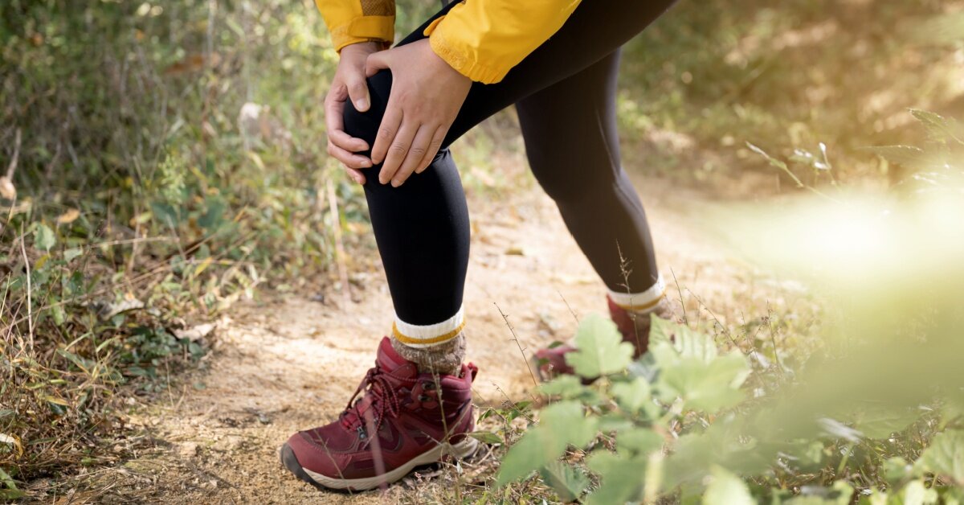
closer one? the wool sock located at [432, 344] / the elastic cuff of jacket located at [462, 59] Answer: The elastic cuff of jacket
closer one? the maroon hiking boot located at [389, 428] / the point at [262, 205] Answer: The maroon hiking boot located at [389, 428]
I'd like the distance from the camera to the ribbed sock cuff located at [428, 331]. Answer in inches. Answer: ~54.8 in
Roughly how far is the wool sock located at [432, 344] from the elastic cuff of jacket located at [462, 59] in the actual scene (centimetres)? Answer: ~40.3 cm
